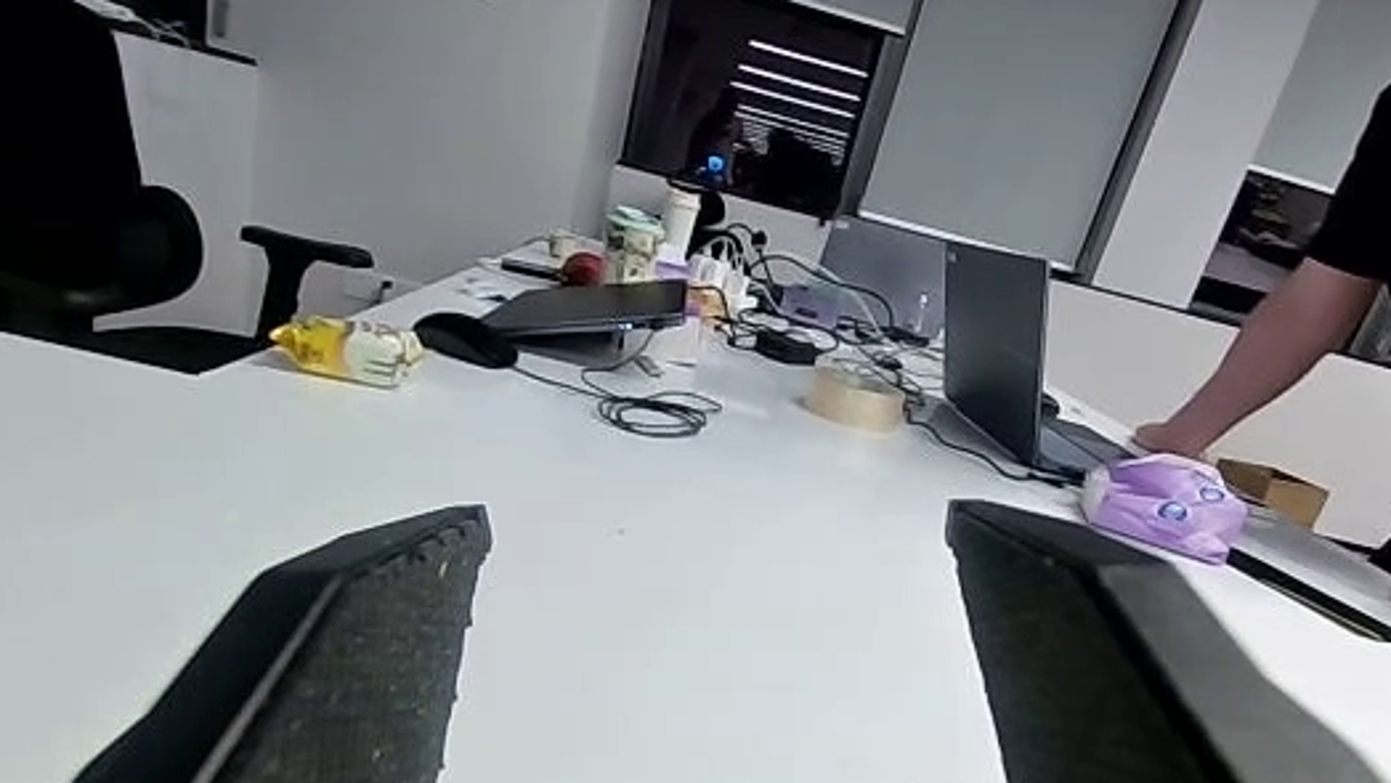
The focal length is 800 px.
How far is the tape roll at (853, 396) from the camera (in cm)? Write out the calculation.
Real size ≈ 10.6 cm
Edges: (813, 384), (902, 409)
Apparent size = √((902 - 813)² + (409 - 384)²) = 92 px
Distance from the camera = focal length · real size / apparent size = 800 · 10.6 / 92 = 92.2 cm
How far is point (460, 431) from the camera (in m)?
0.586
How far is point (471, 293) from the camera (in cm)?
102.5
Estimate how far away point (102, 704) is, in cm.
26.6
